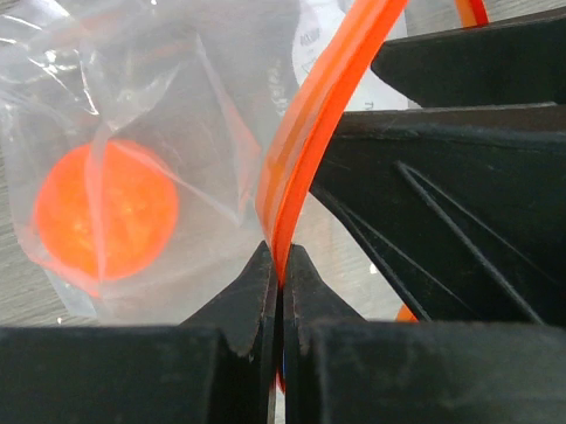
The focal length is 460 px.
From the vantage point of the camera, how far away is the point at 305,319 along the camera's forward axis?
3.37 inches

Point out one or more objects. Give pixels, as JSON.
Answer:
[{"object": "zipper", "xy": [344, 69]}]

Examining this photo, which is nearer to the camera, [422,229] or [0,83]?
[422,229]

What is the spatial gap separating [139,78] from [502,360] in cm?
32.2

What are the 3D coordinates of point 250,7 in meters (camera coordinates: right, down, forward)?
(-0.022, -0.140, 0.310)

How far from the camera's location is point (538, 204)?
94mm

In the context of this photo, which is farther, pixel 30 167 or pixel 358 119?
pixel 30 167

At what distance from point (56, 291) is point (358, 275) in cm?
22.4

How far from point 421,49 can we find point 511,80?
0.034 metres

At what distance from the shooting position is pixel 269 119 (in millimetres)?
323

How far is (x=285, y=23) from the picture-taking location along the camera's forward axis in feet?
1.028

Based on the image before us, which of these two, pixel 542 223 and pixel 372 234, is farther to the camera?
pixel 372 234

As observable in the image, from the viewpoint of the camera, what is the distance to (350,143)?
11.2cm

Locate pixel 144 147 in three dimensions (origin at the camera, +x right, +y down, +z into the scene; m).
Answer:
(-0.098, -0.046, 0.324)

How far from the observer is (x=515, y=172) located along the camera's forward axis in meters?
0.093

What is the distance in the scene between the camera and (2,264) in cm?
33.2

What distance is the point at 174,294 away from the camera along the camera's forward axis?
1.131 ft

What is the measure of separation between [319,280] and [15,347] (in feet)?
0.263
